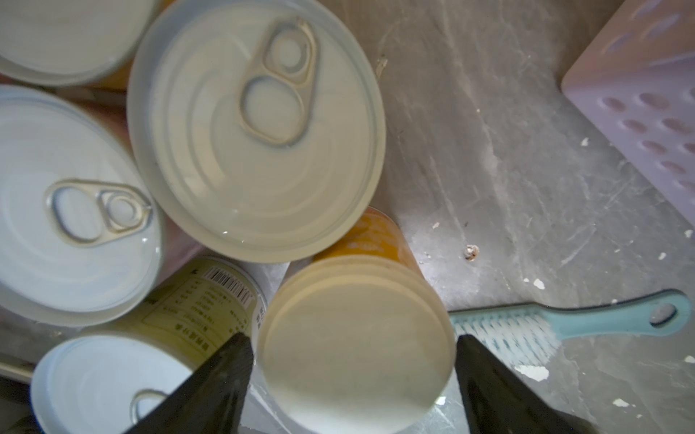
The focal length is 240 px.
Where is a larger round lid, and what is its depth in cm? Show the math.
Pixel: (266, 192)
Endpoints: (130, 131), (384, 131)
Size in the image = 384 - 130 = 254 px
Real size: about 7.4 cm
Depth = focal length * real size / size in the image = 240 * 7.4 / 254 = 7.0 cm
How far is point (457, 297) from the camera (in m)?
0.157
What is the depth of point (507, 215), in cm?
14.3
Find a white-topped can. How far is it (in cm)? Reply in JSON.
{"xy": [66, 41], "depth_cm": 6.7}
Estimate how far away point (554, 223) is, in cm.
14.5
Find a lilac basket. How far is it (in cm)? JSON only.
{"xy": [628, 82], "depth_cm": 9.3}
